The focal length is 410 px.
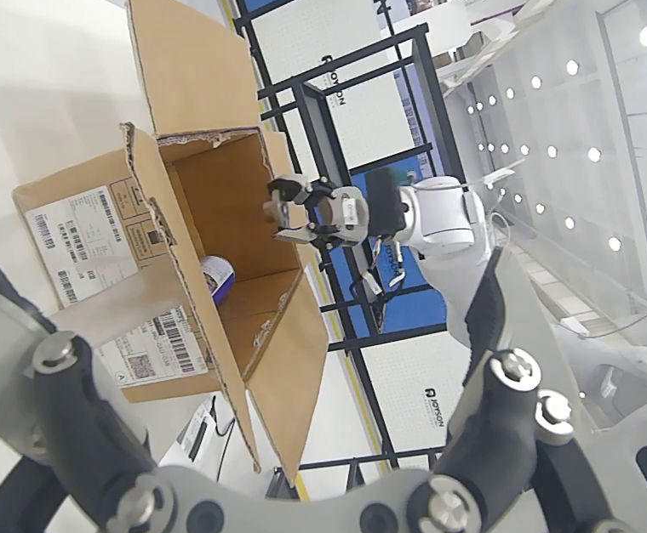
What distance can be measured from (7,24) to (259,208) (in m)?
0.38

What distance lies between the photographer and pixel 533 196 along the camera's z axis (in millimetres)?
6117

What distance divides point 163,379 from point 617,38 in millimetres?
5566

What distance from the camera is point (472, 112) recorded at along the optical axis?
606.3 cm

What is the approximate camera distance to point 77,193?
34.1 centimetres

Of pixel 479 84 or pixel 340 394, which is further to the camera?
pixel 479 84

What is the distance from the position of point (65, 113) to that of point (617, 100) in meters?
5.52

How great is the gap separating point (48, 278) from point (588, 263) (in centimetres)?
644.4

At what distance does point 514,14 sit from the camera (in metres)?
4.67

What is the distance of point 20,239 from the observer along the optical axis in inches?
13.68

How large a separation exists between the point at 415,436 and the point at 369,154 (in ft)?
8.29

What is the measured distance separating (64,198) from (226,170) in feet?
0.99

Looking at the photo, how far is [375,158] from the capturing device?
3246 millimetres

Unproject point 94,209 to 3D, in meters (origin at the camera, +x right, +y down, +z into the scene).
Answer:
(-0.201, -0.050, 0.342)

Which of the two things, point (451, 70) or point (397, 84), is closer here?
point (397, 84)

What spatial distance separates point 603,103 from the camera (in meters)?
4.55

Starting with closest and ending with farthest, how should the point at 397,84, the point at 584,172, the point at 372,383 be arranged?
the point at 397,84, the point at 372,383, the point at 584,172

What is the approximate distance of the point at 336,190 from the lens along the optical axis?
52.8 centimetres

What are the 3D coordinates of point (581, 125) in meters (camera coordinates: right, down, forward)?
(3.141, -1.710, 4.948)

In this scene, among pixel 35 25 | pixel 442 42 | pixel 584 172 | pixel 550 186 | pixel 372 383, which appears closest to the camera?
pixel 35 25

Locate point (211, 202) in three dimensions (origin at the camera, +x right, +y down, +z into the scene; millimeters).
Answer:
(-180, -102, 641)

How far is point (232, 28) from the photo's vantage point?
305.1 centimetres

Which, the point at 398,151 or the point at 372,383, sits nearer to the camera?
the point at 398,151
